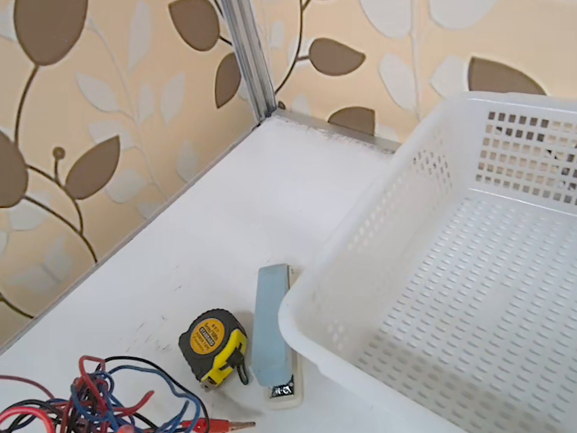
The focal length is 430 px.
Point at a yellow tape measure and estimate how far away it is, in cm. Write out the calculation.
Location: (215, 338)
Edge pixels: (209, 311), (218, 385)
Size in the image = sqrt((218 - 209)^2 + (385 - 311)^2) = 75 px
True size: about 7.7 cm
Distance from the camera = focal length * true size / size in the image = 430 * 7.7 / 75 = 44.1 cm
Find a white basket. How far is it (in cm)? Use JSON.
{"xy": [514, 293], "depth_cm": 42.6}
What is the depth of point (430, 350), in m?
0.41
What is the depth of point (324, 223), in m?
0.56
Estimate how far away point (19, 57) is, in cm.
52.9
